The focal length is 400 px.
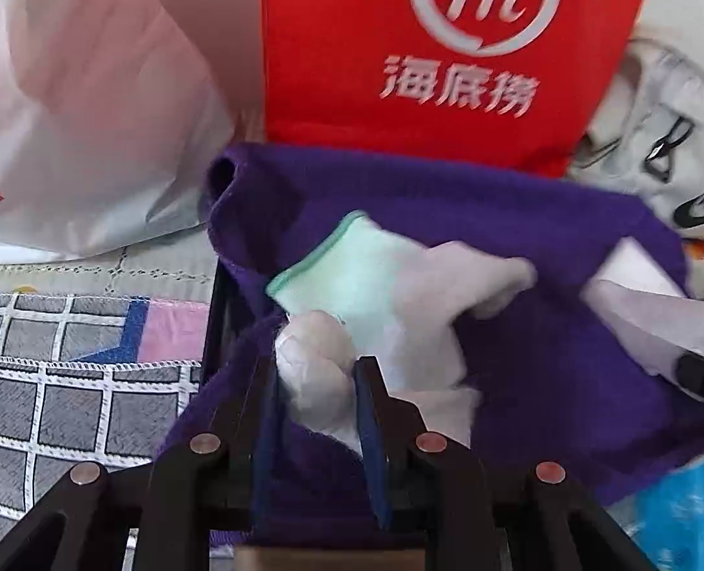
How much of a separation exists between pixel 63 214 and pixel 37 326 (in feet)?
0.235

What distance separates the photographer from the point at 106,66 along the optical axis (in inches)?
4.68

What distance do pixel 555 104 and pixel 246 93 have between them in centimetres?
20.3

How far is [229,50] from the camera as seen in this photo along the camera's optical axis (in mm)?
242

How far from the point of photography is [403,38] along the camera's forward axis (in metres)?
0.176

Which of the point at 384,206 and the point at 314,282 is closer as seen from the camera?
the point at 314,282

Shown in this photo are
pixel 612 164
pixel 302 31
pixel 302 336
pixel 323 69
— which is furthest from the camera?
pixel 612 164

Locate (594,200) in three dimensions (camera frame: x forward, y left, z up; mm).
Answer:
(262, -191, 63)

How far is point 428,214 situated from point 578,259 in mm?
119

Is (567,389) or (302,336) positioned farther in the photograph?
(567,389)

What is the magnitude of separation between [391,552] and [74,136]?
0.189 metres

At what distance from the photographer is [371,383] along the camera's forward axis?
4.12 inches

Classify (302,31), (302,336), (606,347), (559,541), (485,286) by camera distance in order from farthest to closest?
(606,347) > (302,31) > (485,286) > (302,336) > (559,541)

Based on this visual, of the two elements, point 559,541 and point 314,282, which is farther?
point 314,282

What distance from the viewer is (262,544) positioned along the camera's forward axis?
0.105 m

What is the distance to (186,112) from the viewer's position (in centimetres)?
18.0

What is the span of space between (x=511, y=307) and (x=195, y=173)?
20.0 centimetres

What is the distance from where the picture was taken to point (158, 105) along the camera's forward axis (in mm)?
157

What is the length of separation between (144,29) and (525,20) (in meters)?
0.193

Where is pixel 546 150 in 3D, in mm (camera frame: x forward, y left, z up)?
(245, -139, 93)

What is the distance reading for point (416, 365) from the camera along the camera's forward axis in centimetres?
14.9

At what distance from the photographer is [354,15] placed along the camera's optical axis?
16.4 cm

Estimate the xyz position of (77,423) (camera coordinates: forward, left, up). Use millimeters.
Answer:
(154, 134, -71)
